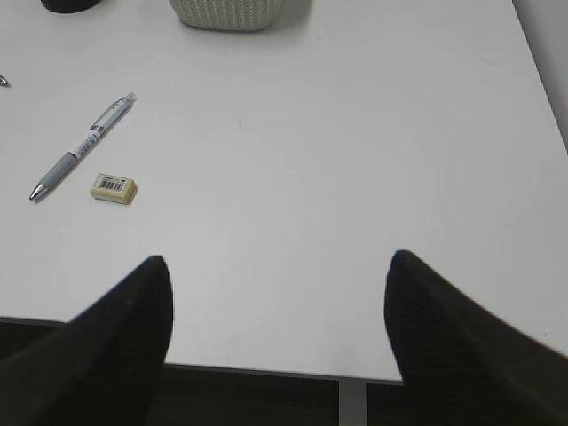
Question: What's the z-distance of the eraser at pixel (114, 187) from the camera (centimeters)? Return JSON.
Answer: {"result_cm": 38.3}

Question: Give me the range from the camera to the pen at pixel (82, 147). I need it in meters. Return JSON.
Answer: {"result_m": 0.413}

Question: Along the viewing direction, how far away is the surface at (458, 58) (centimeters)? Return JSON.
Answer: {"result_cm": 49.2}

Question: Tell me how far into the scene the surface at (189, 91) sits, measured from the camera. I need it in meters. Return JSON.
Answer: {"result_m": 0.463}

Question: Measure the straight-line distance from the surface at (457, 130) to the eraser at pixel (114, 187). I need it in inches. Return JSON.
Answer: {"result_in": 13.0}

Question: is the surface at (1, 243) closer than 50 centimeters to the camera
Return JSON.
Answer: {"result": true}

